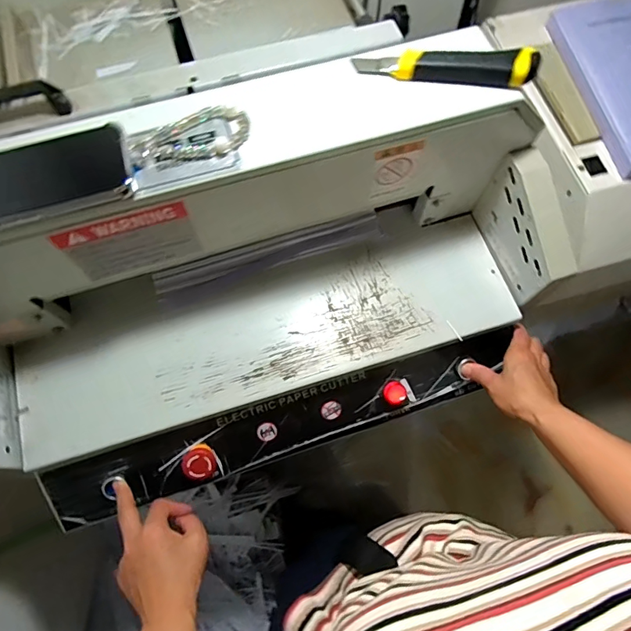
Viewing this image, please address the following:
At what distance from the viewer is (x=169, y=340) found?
1.789 feet

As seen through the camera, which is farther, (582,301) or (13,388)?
(582,301)

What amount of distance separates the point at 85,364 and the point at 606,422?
1.582m

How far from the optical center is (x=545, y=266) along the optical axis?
495 mm

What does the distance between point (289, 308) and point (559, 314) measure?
1298 millimetres

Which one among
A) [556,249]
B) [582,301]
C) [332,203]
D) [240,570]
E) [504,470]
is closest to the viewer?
[556,249]

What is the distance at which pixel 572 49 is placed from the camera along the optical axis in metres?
0.656

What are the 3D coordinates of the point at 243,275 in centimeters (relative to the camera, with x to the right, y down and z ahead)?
(-9.4, -5.2, 57.7)

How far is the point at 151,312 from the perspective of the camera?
55.3 cm

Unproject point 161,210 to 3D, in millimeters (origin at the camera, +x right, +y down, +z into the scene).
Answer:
(-140, -96, 401)

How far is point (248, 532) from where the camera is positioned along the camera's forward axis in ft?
3.446

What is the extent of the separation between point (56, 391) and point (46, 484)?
0.106 meters

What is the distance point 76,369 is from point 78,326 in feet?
0.172

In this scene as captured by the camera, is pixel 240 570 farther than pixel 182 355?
Yes

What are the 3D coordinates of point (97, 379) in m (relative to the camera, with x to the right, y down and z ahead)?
(-0.259, 0.076, 0.526)

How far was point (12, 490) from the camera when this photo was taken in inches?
27.97

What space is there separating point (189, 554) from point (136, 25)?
0.779 m

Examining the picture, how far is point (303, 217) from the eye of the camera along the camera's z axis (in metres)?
0.558

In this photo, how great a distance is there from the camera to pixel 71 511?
52.4cm

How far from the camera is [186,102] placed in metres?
0.414

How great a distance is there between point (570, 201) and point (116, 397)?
66.0cm

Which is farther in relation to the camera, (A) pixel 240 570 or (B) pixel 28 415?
(A) pixel 240 570

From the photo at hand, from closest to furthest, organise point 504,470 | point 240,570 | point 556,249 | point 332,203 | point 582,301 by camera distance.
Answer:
1. point 556,249
2. point 332,203
3. point 240,570
4. point 504,470
5. point 582,301
